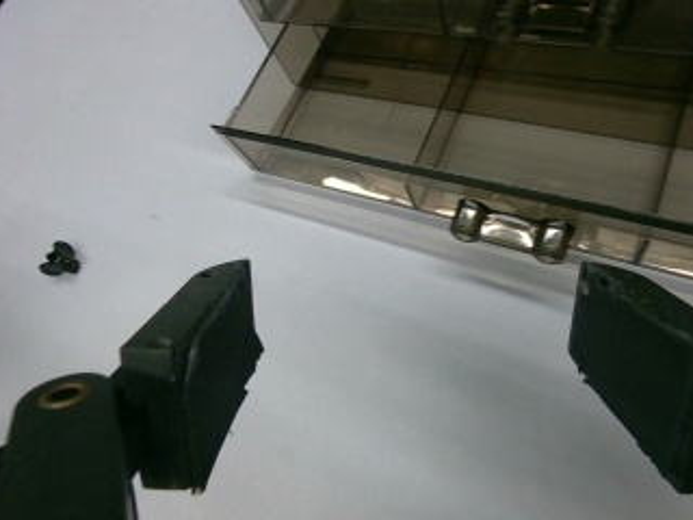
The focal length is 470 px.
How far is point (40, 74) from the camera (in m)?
0.287
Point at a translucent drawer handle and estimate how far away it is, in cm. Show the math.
Pixel: (535, 237)
Endpoints: (455, 216), (566, 244)
Size in pixels = √((566 - 455)² + (244 - 216)²) = 114 px
Physical size ≈ 3.2 cm
Depth = focal length · physical size / size in pixels = 470 · 3.2 / 114 = 13.2 cm
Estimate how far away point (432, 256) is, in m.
0.163
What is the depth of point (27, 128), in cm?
26.9
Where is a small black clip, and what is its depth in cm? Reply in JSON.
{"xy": [61, 263], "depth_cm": 20.7}
